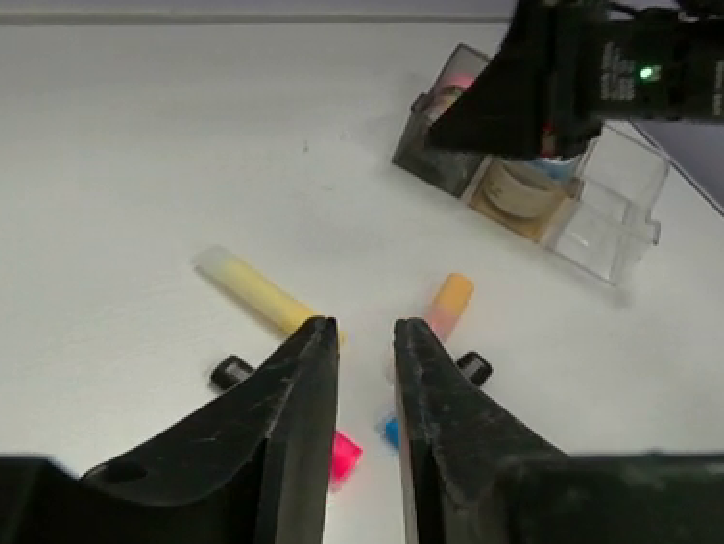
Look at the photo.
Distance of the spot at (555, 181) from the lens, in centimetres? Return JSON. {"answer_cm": 64.1}
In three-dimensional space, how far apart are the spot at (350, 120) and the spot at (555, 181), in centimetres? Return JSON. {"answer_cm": 20.3}
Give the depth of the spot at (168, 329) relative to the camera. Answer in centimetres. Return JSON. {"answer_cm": 49.2}
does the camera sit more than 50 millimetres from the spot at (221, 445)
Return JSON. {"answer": true}
